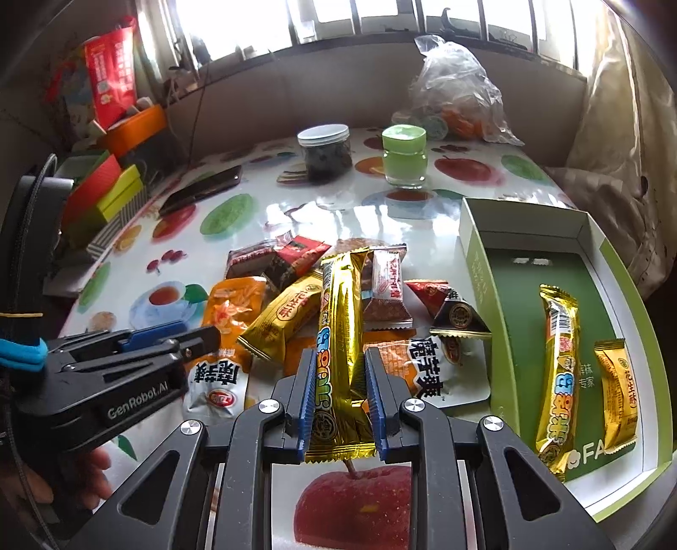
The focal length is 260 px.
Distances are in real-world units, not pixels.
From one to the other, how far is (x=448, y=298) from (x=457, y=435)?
0.09m

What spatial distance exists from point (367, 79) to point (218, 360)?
57.5cm

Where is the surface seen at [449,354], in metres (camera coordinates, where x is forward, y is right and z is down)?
(0.141, 0.067, 0.040)

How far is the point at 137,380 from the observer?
0.07 metres

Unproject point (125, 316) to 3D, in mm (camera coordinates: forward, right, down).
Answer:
(222, -240, 32)

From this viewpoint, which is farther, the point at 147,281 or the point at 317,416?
the point at 147,281

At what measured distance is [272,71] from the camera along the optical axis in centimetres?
42.1

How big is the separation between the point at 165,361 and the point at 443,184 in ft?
1.04

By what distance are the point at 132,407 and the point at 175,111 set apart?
74.6 cm

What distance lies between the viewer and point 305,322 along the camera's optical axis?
0.17 meters

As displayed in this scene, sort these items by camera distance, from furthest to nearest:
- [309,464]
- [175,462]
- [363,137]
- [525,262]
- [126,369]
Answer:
[363,137], [525,262], [309,464], [126,369], [175,462]

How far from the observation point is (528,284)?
0.538ft

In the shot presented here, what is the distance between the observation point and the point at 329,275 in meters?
0.15

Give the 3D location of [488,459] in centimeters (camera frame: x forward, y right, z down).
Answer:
(5.0, 4.1, 4.7)

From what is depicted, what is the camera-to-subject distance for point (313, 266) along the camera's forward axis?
0.20 m

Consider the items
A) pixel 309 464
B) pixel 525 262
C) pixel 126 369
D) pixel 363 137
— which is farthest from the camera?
pixel 363 137

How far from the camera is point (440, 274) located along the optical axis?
0.19 meters

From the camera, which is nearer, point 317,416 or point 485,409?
point 317,416

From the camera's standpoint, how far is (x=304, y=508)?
10.2cm

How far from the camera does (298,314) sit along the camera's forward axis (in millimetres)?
165

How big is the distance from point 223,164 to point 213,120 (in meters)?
0.17

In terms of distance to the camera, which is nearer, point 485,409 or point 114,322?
point 485,409

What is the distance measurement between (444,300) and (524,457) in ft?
0.36
